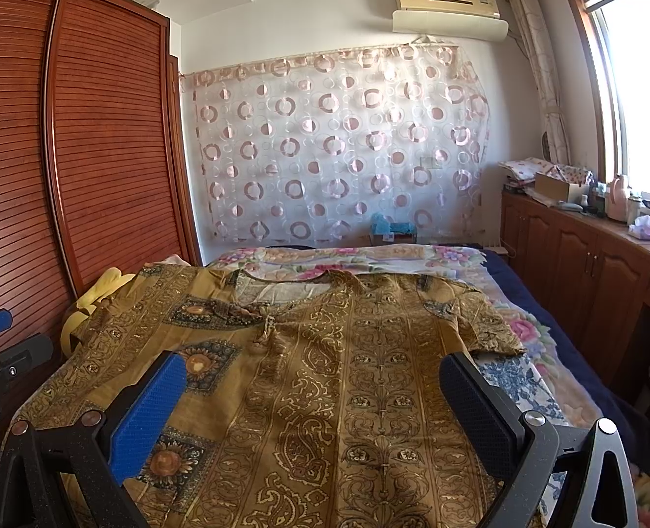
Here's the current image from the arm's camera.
Not the pixel distance, the real one: how far is the point at (543,186) from the point at (421,110)? Use cm. Answer in JSON.
Answer:
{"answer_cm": 94}
Depth estimate for the point at (543,186), please. Use cm. Answer in JSON.
Answer:
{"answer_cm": 141}
From the camera's viewpoint, is the point at (386,398) closer in than the point at (305,70)? Answer in JSON.
Answer:
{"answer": true}
